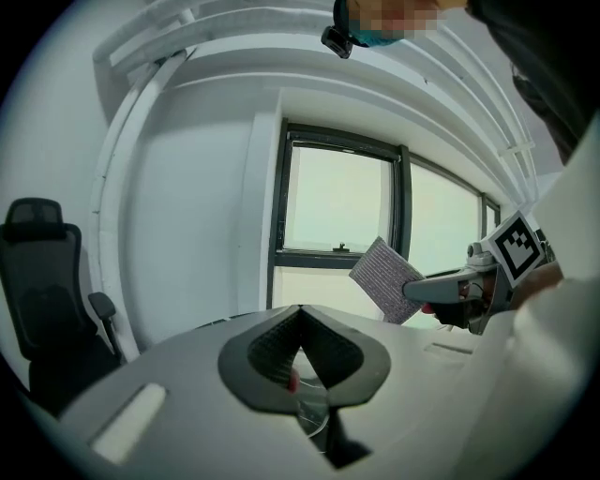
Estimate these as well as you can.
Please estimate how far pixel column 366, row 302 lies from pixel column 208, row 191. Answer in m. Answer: 1.223m
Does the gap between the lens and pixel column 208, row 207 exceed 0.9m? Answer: no
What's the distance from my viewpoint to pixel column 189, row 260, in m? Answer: 0.533m
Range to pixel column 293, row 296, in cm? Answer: 92.8cm
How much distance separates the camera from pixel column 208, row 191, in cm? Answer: 52.8cm
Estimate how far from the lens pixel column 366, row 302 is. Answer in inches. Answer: 38.3in
